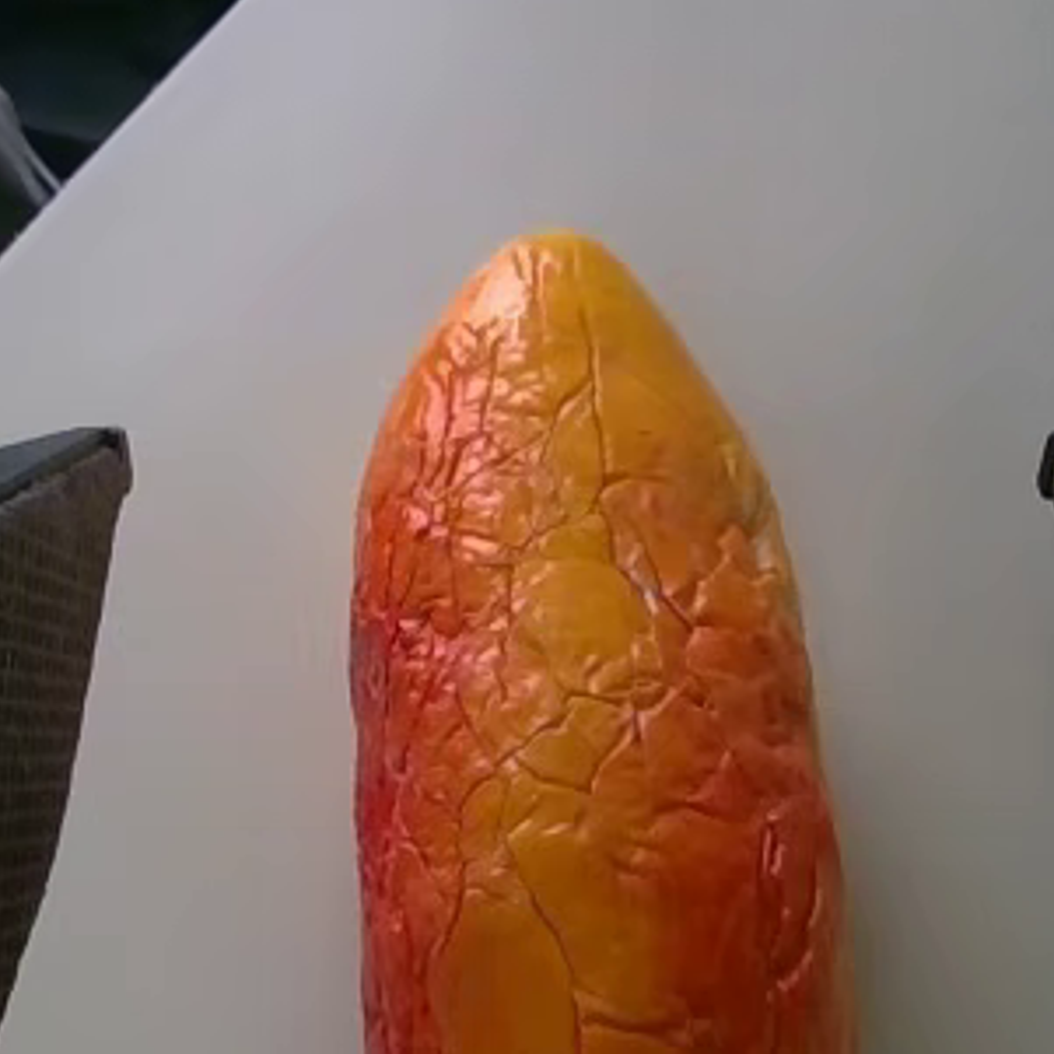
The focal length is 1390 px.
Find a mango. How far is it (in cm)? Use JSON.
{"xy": [593, 761], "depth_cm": 11.6}
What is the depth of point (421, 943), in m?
0.115
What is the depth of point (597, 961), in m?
0.106
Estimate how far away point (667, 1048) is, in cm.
10.4
